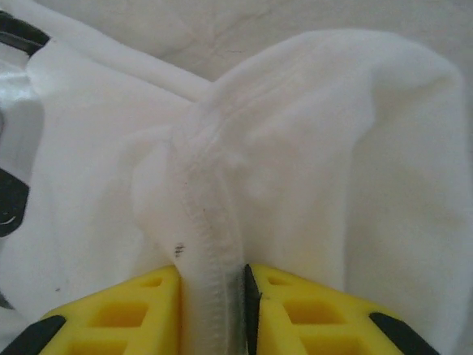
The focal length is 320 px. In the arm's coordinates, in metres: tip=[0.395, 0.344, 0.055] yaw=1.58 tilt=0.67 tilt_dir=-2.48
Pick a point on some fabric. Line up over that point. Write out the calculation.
Fabric: at (315, 164)
Where the gripper would land: (214, 281)
Error right in the image ≈ 0.026 m
Error up in the image ≈ 0.034 m
Image right, in the arm's axes = (cos(yaw), sin(yaw)) = (cos(1.58), sin(1.58)) = (-0.009, 1.000)
Image up, in the arm's axes = (-sin(yaw), cos(yaw)) = (-1.000, -0.009)
Move = error right · image right + error up · image up = 0.026 · (-0.009, 1.000) + 0.034 · (-1.000, -0.009) = (-0.034, 0.026) m
Target = tip + move = (0.395, 0.344) + (-0.034, 0.026) = (0.361, 0.370) m
Distance to move = √((-0.034)² + 0.026²) = 0.043 m
Lined up before the move (within 0.02 m)? 0.043 ≥ 0.02, so no
